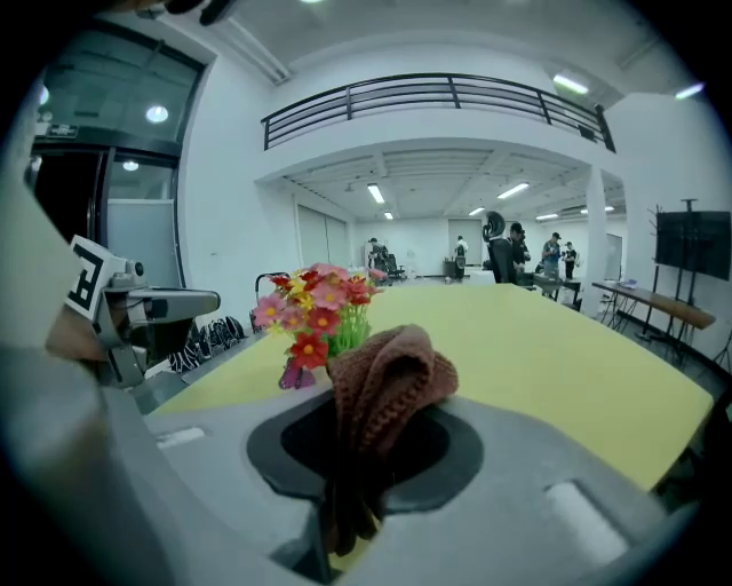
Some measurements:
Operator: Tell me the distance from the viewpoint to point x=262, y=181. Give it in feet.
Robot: 7.6 feet
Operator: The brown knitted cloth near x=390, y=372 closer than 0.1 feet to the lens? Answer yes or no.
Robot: no
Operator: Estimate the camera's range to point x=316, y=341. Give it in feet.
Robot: 0.5 feet
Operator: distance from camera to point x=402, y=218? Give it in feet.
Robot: 18.3 feet
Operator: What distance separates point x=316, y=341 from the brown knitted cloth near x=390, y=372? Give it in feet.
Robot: 0.3 feet
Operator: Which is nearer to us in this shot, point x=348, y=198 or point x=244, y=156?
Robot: point x=244, y=156
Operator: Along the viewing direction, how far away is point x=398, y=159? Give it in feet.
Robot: 8.3 feet
